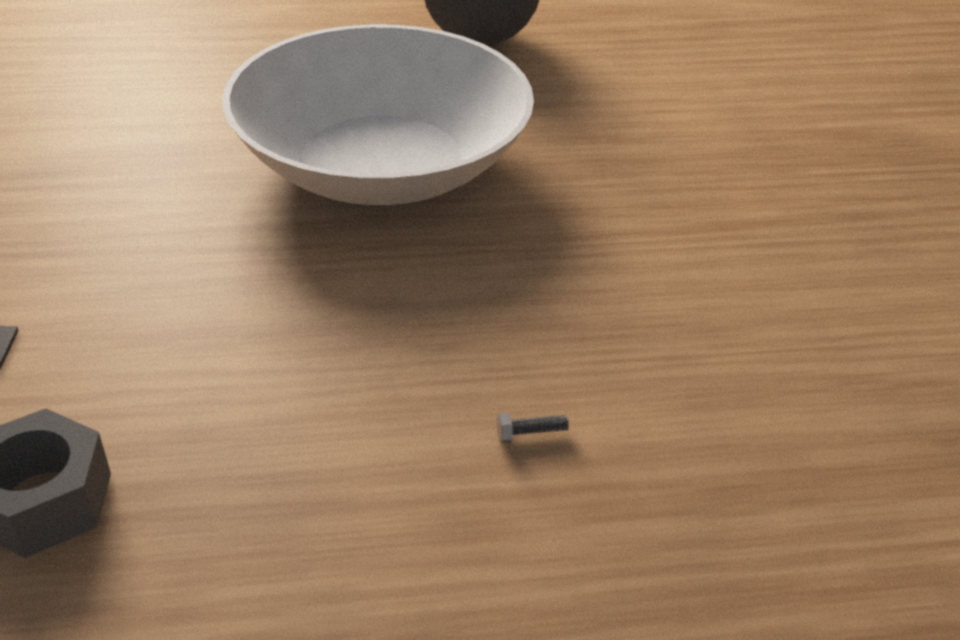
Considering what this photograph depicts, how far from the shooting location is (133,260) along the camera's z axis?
1.419ft

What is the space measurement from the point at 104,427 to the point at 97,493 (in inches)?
1.47

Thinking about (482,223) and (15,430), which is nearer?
(15,430)

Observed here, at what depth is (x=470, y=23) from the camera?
557 millimetres

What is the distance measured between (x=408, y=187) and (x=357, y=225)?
4.0cm

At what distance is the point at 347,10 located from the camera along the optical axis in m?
0.62

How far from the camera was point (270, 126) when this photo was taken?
48.7 centimetres

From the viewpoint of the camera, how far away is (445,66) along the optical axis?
51.9cm

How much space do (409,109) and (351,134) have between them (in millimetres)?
34

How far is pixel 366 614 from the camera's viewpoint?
31.0cm

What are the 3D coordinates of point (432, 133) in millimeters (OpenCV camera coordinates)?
(-23, -91, 509)

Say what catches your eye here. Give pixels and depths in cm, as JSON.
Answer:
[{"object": "nut", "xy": [58, 499], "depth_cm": 31.4}]

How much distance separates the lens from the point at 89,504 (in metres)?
0.32

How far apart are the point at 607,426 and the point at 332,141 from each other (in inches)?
8.40

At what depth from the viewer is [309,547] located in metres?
0.33

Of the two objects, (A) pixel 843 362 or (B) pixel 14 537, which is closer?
(B) pixel 14 537

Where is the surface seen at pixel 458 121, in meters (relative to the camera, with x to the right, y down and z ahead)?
(-0.010, -0.097, 0.510)
